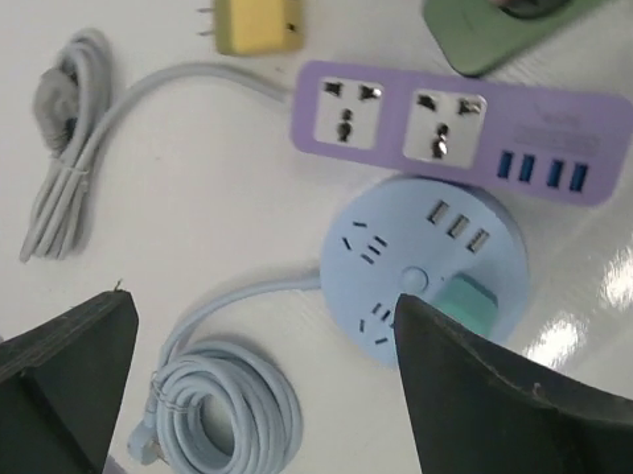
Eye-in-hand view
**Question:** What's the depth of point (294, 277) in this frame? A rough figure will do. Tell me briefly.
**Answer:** Approximately 34 centimeters.

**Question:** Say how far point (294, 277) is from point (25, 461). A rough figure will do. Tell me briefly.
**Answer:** Looks like 26 centimeters.

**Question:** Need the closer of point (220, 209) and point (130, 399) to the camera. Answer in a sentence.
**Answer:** Point (220, 209) is nearer.

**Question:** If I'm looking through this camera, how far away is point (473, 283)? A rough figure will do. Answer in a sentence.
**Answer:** Point (473, 283) sits about 27 centimeters away.

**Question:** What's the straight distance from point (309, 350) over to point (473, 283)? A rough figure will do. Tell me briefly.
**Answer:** Straight line: 13 centimeters.

